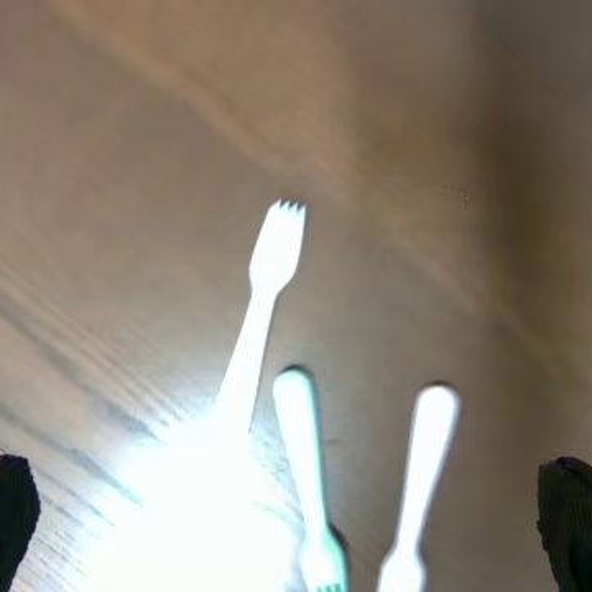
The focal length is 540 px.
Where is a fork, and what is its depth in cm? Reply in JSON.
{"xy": [277, 254], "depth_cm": 34.6}
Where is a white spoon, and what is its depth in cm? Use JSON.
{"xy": [436, 405], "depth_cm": 34.1}
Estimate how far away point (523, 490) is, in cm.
34.1
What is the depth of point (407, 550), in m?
0.344
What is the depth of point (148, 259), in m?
0.355
